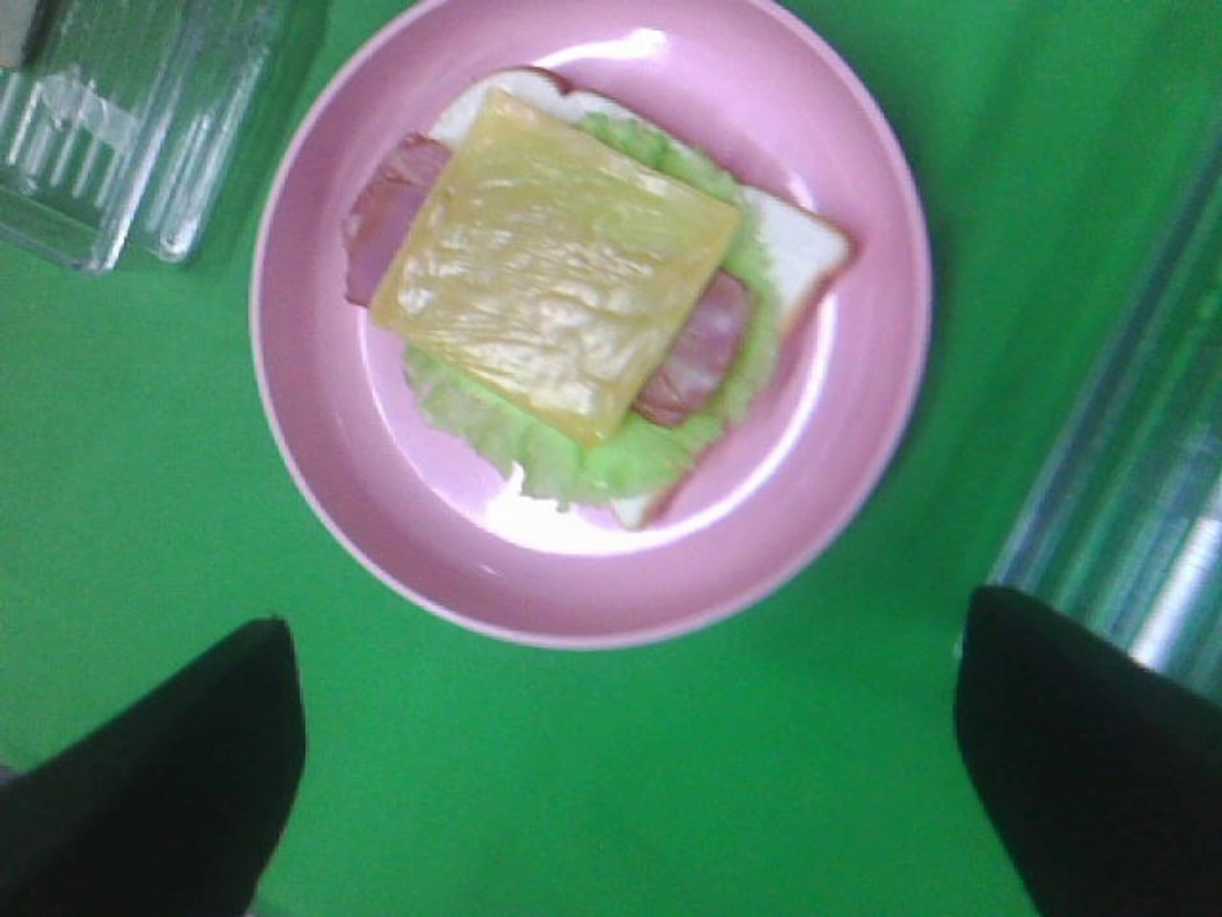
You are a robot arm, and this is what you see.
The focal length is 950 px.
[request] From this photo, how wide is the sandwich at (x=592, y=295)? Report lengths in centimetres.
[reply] 13.9 centimetres
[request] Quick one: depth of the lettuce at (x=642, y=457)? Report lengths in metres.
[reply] 0.283 metres
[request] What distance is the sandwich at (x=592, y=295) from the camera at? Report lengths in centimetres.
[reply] 28.2 centimetres
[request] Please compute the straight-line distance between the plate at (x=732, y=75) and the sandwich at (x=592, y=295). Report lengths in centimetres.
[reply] 8.0 centimetres
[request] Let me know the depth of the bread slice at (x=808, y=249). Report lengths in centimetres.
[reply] 27.2 centimetres
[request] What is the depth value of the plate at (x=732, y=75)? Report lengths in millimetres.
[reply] 291 millimetres
